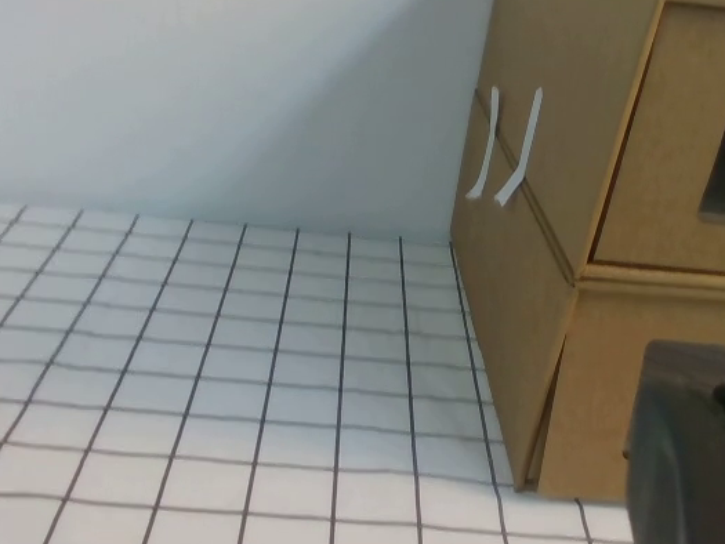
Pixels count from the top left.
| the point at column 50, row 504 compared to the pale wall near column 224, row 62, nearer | The point at column 50, row 504 |
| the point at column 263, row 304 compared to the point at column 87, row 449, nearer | The point at column 87, row 449 |
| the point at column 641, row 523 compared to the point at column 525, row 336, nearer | The point at column 641, row 523 |
